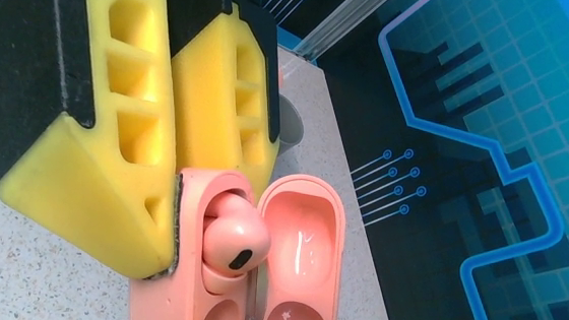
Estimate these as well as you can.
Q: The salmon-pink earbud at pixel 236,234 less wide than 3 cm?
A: yes
